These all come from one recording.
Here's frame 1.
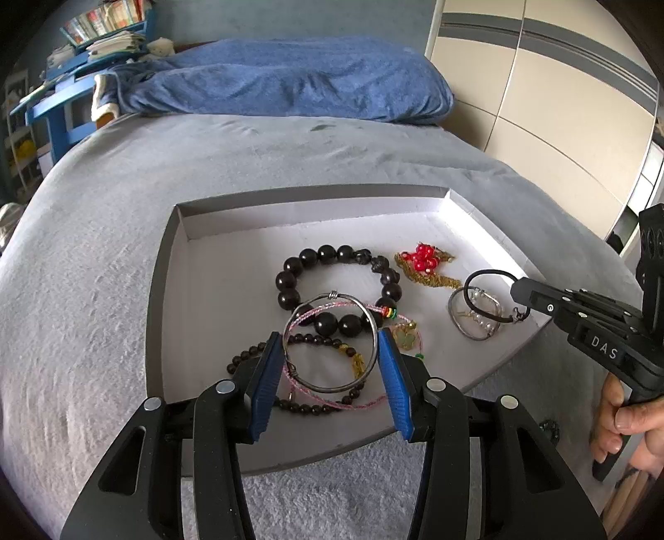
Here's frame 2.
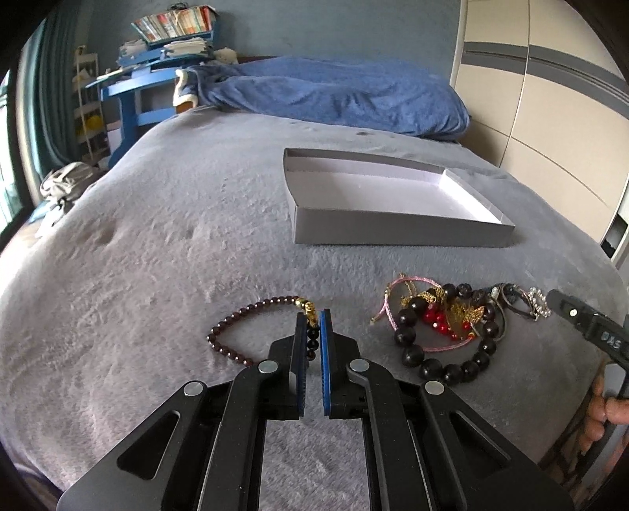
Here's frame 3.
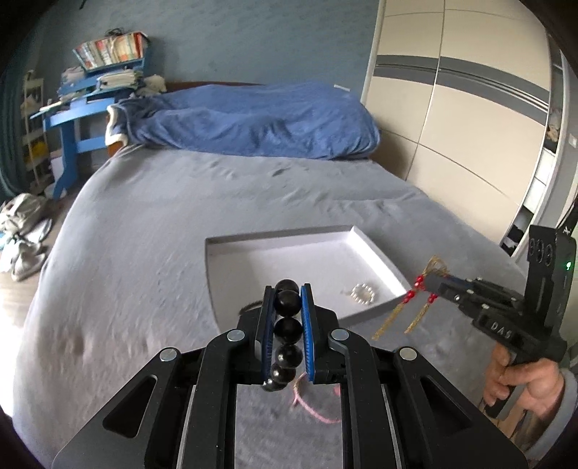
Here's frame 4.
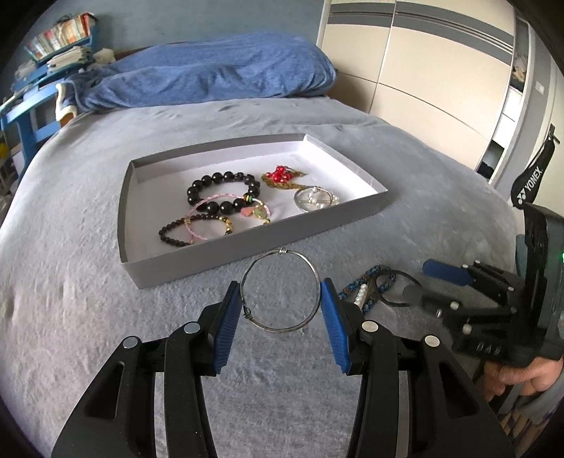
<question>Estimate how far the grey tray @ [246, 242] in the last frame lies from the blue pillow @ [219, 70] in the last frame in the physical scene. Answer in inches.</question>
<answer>38 inches.</answer>
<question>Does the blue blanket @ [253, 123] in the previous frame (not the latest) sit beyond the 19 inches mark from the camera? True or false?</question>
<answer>True.</answer>
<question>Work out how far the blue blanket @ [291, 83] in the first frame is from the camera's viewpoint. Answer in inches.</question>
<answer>27 inches.</answer>
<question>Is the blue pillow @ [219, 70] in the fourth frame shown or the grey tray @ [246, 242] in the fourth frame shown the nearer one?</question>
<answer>The grey tray.</answer>
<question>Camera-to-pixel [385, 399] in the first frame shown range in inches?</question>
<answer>5 inches.</answer>
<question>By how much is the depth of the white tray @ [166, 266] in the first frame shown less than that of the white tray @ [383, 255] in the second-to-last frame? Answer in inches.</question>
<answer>10 inches.</answer>
